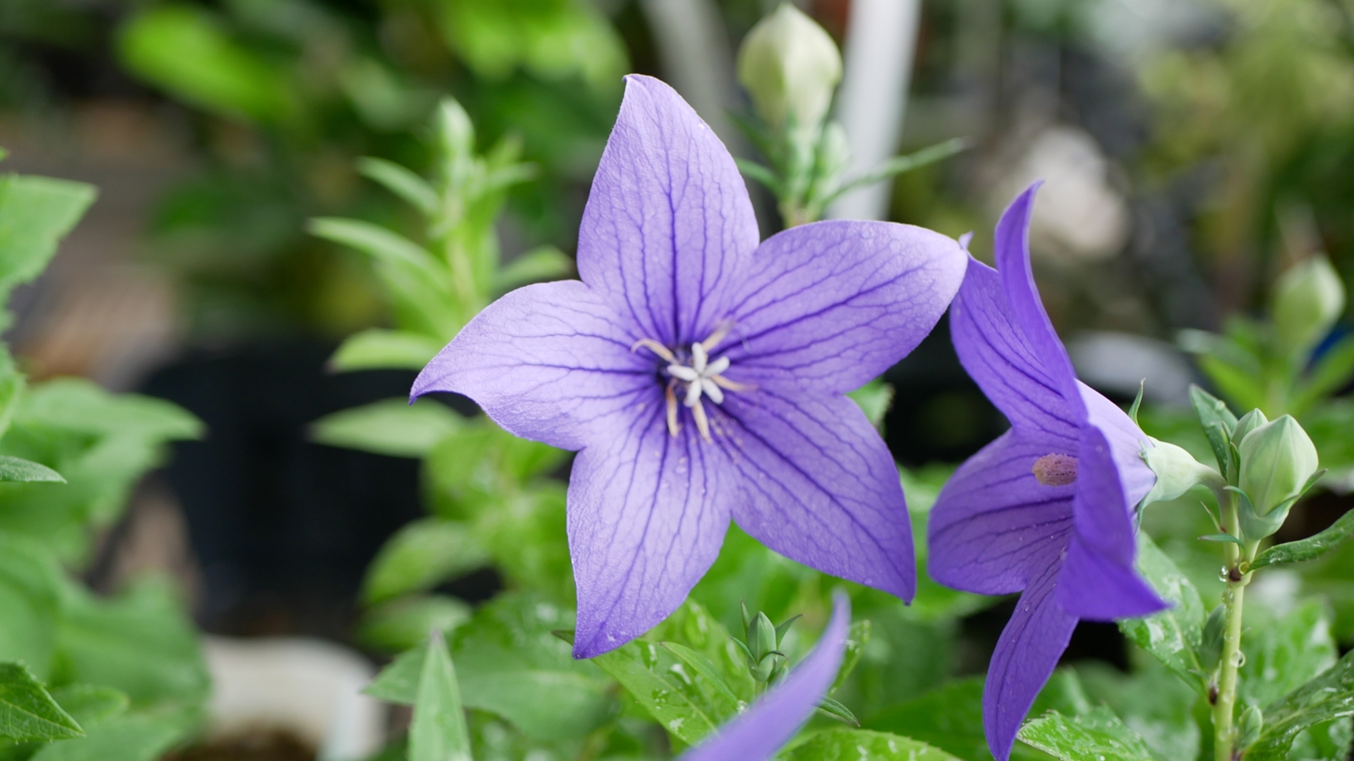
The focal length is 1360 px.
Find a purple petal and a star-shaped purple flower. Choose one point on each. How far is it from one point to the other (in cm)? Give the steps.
Purple petal: pixel (665, 218), depth ≈ 15.2 cm
Star-shaped purple flower: pixel (705, 373), depth ≈ 16.5 cm
Offset in the image plane ≈ 1.8 cm
Depth offset = 16.5 - 15.2 = 1.3 cm
Total distance = sqrt(offset in the image plane^2 + depth offset^2) = sqrt(1.8^2 + 1.3^2) = 2.2 cm
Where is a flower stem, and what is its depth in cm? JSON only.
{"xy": [1229, 638], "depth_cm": 14.7}
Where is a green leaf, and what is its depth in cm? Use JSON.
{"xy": [516, 672], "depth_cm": 17.0}
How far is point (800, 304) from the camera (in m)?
0.159
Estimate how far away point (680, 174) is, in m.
0.149
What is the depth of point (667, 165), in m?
0.148
